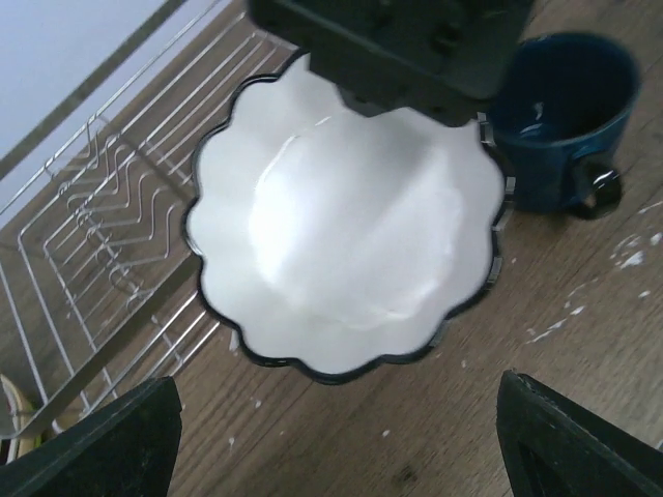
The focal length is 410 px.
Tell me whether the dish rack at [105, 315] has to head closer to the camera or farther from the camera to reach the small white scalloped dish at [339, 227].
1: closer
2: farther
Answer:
1
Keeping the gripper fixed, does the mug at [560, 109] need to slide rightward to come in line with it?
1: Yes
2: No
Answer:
2
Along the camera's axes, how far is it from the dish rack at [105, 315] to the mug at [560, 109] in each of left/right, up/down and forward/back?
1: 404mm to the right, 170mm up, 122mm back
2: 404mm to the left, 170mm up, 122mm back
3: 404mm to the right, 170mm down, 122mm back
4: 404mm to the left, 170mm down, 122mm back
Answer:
1
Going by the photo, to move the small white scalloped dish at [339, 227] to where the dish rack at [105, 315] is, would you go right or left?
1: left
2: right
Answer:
1
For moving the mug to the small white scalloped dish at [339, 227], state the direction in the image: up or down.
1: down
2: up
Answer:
1
